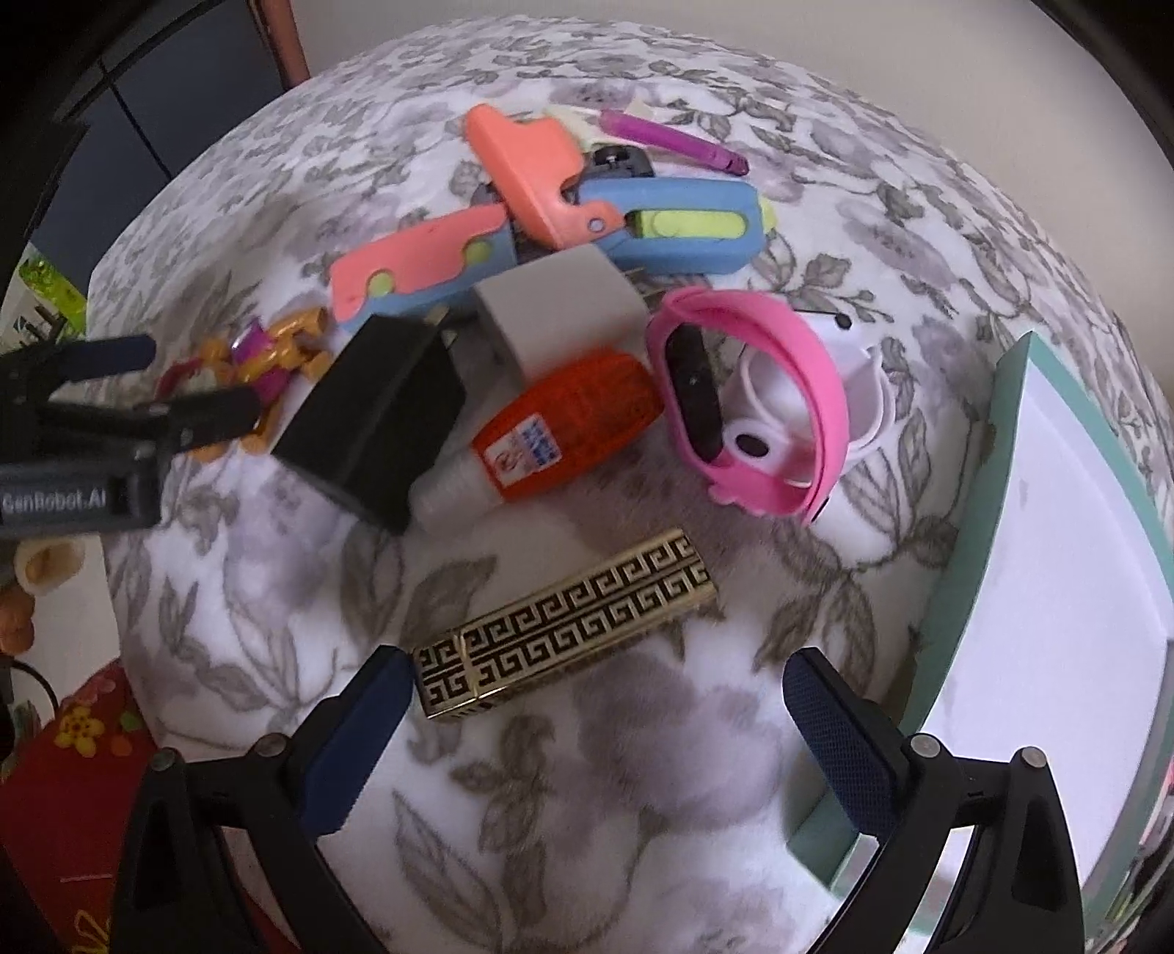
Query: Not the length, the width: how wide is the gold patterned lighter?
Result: Maybe 2.1 cm.
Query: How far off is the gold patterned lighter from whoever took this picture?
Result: The camera is 10.7 cm from the gold patterned lighter.
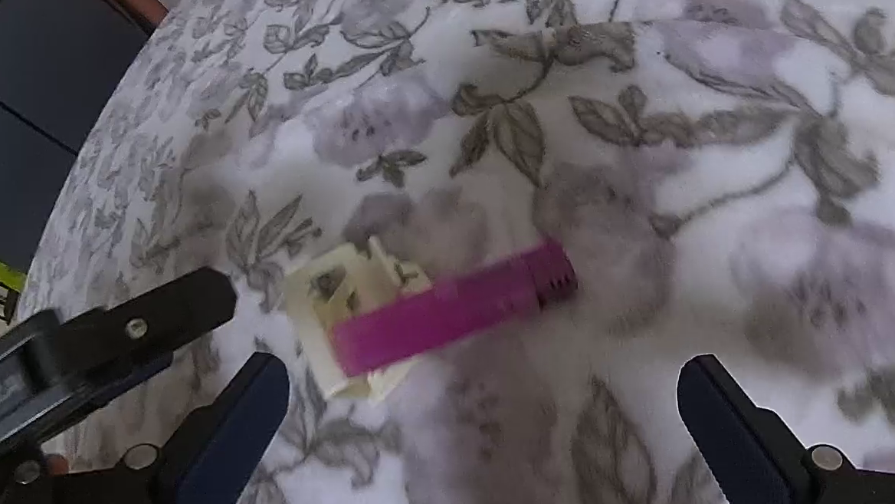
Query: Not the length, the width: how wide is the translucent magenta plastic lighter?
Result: Maybe 1.9 cm.
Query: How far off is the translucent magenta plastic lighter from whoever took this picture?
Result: The camera is 14.7 cm from the translucent magenta plastic lighter.
